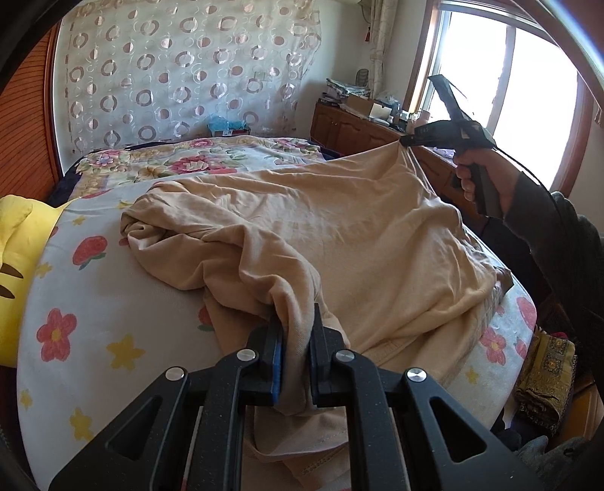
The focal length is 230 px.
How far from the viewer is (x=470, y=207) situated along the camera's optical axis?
982 millimetres

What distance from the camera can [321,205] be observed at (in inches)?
11.54

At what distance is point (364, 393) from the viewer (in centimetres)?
6.0

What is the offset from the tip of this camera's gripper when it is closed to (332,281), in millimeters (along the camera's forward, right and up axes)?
(72, 31, 12)

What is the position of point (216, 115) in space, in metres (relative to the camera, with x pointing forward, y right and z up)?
(1.590, -0.661, 1.150)

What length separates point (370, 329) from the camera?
167mm

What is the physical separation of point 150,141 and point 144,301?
193.6 cm

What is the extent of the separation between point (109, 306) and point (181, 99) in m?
1.904

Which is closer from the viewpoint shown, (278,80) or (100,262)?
(100,262)

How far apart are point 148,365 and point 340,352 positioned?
127 mm

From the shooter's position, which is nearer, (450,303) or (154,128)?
(450,303)

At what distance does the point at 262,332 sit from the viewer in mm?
100

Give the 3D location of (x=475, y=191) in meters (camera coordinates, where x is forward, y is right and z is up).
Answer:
(0.223, 0.226, 0.080)

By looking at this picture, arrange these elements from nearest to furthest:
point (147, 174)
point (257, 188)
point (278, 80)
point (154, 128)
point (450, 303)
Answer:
point (450, 303), point (257, 188), point (147, 174), point (154, 128), point (278, 80)

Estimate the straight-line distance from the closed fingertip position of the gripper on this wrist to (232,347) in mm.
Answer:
51

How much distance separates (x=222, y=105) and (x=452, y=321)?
203.0 cm

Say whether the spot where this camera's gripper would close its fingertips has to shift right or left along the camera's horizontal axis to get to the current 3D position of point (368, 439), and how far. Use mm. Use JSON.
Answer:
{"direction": "right", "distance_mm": 18}

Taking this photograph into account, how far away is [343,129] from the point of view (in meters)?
1.702

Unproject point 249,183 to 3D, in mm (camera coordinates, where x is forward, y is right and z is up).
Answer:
(311, -65, 99)

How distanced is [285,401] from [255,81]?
208.6cm

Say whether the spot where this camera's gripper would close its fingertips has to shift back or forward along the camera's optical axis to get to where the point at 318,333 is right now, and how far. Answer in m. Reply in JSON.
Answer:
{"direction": "back", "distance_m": 0.034}

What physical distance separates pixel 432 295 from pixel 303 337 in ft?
0.495

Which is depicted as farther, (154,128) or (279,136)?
(279,136)

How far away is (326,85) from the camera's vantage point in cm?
176.7

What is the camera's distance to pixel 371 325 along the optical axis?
0.170 meters

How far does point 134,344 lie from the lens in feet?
0.421

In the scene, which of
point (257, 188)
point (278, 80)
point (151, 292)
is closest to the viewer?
point (151, 292)
